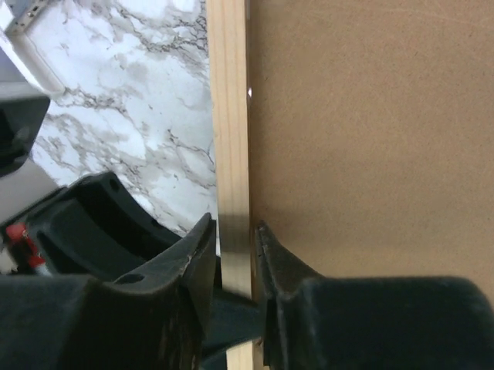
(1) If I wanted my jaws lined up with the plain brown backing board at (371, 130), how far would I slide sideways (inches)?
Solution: right by 2.5
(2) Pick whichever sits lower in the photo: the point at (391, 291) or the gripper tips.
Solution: the point at (391, 291)
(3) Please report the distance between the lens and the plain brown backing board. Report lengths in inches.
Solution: 5.6
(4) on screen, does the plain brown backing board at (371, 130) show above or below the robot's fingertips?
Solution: above
